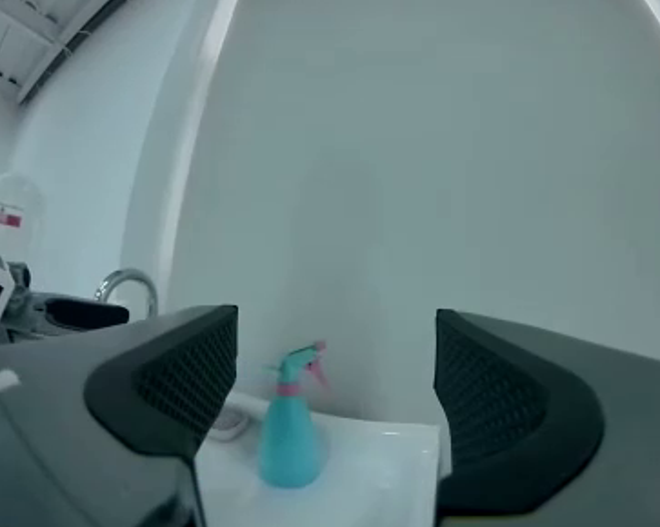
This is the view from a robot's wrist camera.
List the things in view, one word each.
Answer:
Bottle, faucet, gripper, wall
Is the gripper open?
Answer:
Yes, it's open.
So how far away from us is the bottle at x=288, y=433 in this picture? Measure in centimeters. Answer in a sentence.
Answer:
From where the picture was taken, the bottle at x=288, y=433 is about 36.5 centimeters away.
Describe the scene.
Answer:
A teal spray bottle with a pink trigger stands on a glossy white surface, seen between two dark textured gripper fingers. Behind it is a plain pale wall. A curved chrome faucet and a dark mechanical object are on the left.
